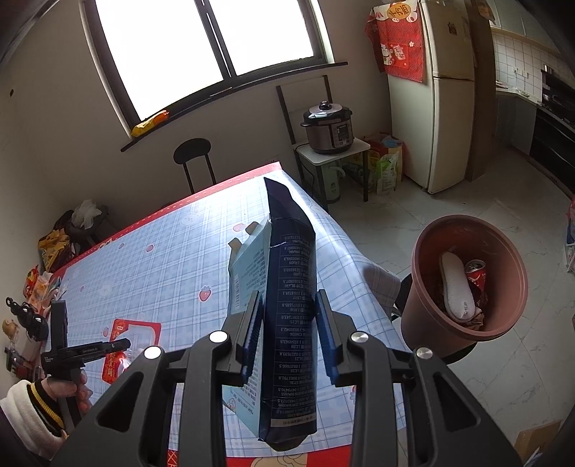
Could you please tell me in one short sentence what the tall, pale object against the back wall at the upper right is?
It is a fridge.

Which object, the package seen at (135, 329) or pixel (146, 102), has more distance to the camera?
pixel (146, 102)

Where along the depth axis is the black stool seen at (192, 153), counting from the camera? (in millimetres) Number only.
1079

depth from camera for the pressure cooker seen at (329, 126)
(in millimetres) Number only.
1039

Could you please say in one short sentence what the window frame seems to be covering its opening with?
The window seems to be fitted with glass.

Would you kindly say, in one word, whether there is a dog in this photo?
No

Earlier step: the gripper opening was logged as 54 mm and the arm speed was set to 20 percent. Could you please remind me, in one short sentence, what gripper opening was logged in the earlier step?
The gripper opening was logged as 54 mm.

